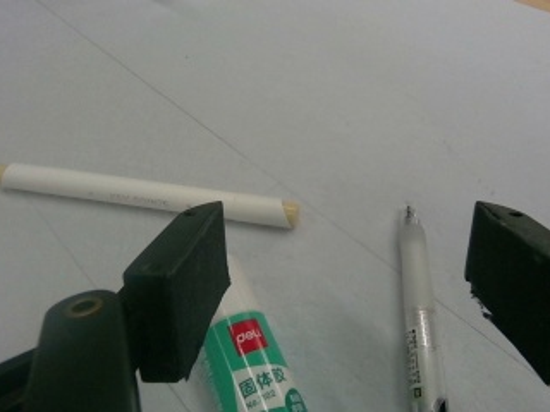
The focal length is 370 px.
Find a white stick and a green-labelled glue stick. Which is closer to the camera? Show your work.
White stick: at (143, 194), depth ≈ 16.9 cm
Green-labelled glue stick: at (256, 361), depth ≈ 11.1 cm
Depths: 11.1 < 16.9
Closer to the camera: green-labelled glue stick
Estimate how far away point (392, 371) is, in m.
0.14
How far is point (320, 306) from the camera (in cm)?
14.9
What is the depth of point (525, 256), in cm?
7.7
